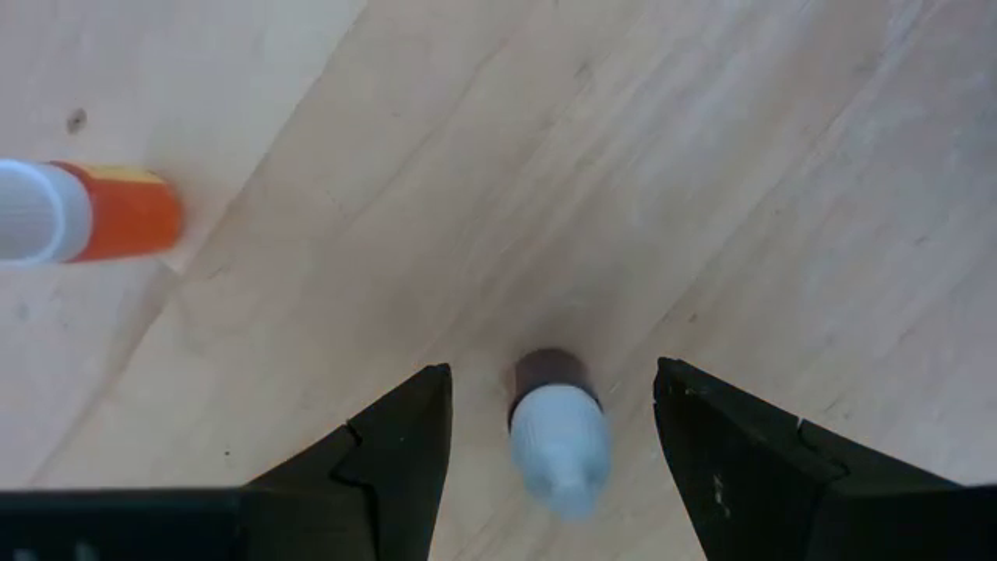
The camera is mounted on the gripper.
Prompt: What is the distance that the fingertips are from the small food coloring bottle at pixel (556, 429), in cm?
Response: 2.3 cm.

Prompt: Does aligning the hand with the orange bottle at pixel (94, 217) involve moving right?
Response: No.

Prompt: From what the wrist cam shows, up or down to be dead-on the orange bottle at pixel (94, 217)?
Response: Up.

